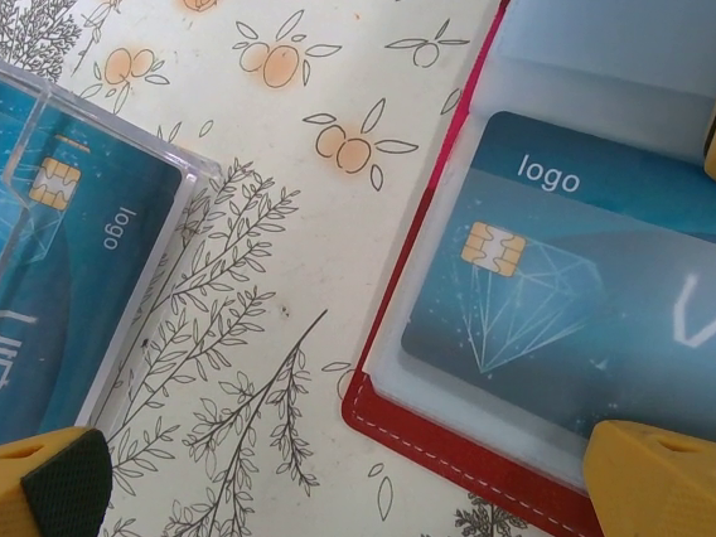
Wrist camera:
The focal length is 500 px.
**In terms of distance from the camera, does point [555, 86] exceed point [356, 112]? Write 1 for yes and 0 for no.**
0

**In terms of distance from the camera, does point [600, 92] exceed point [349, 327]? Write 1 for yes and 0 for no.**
0

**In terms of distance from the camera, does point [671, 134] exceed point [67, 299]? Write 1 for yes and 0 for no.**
0

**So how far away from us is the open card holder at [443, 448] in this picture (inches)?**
Approximately 4.3 in.

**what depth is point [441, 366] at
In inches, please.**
Approximately 4.2 in.

